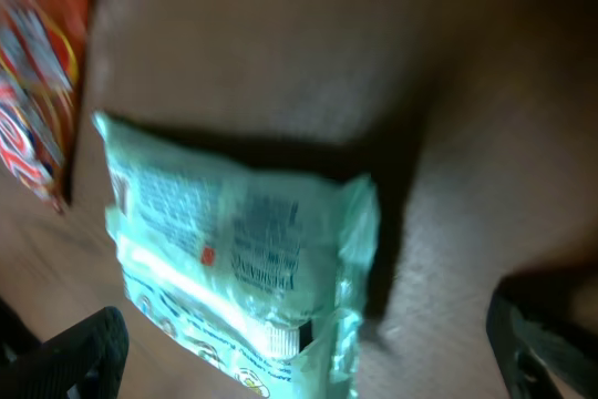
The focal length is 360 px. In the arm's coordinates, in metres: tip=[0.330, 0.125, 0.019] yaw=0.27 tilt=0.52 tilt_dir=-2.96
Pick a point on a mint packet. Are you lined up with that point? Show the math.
Mint packet: pixel (247, 243)
Spot straight below the gripper: (298, 327)
Error right in the image ~ -0.019 m
Error up in the image ~ 0.019 m
Image right, in the arm's axes = (cos(yaw), sin(yaw)) = (cos(0.27), sin(0.27)) = (0.964, 0.267)
Image up, in the arm's axes = (-sin(yaw), cos(yaw)) = (-0.267, 0.964)
Move = error right * image right + error up * image up = -0.019 * (0.964, 0.267) + 0.019 * (-0.267, 0.964) = (-0.023, 0.013) m
New position = tip + move = (0.330, 0.125) + (-0.023, 0.013) = (0.307, 0.138) m
Length of the move = sqrt((-0.023)**2 + 0.013**2) = 0.026 m
Lined up (within 0.02 m)? 0.026 >= 0.02, so no
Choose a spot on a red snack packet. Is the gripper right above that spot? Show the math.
Red snack packet: pixel (26, 32)
Spot straight below the gripper: (298, 327)
Error right in the image ~ -0.118 m
Error up in the image ~ 0.074 m
Image right, in the arm's axes = (cos(yaw), sin(yaw)) = (cos(0.27), sin(0.27)) = (0.964, 0.267)
Image up, in the arm's axes = (-sin(yaw), cos(yaw)) = (-0.267, 0.964)
Move = error right * image right + error up * image up = -0.118 * (0.964, 0.267) + 0.074 * (-0.267, 0.964) = (-0.134, 0.040) m
New position = tip + move = (0.330, 0.125) + (-0.134, 0.040) = (0.196, 0.165) m
Length of the move = sqrt((-0.134)**2 + 0.040**2) = 0.140 m
Lined up (within 0.02 m)? 0.140 >= 0.02, so no
